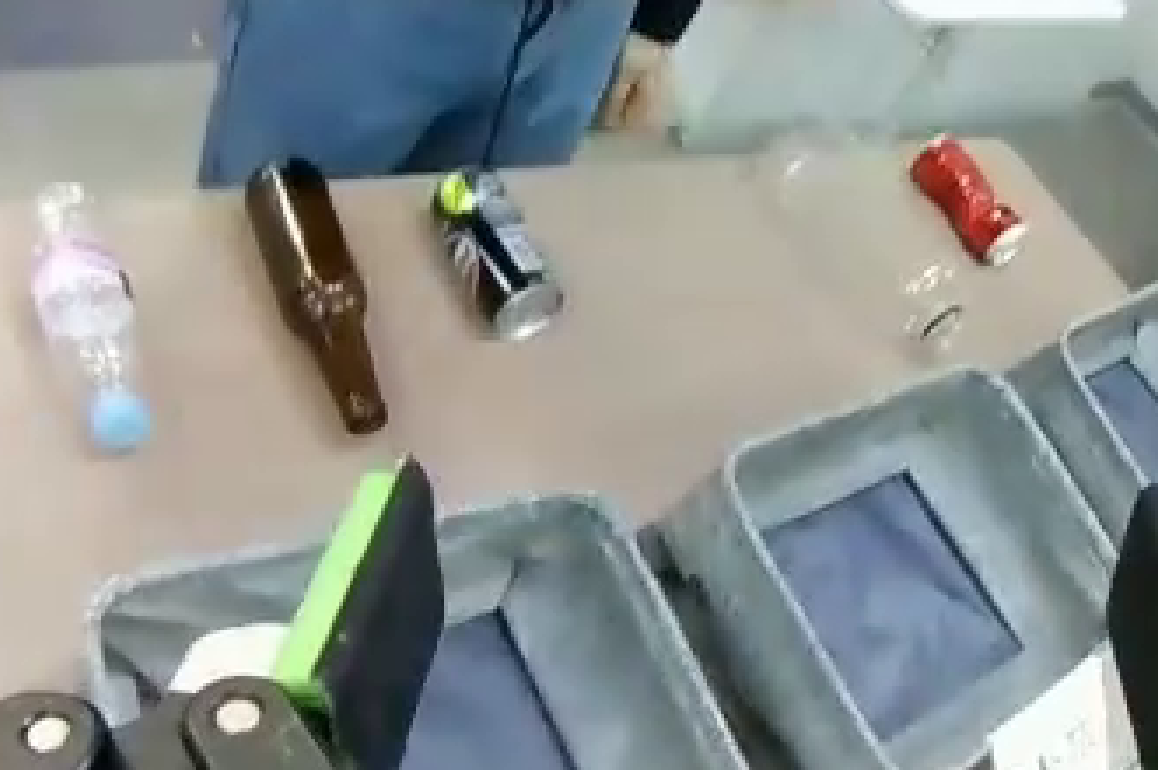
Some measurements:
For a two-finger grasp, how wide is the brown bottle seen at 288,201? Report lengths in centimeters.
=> It's about 5 cm across.
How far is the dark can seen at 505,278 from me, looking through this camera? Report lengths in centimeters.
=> Roughly 70 cm.
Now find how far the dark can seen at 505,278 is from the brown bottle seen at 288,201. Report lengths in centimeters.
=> 13 cm
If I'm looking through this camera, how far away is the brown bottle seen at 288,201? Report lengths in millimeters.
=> I'd say 670 mm.
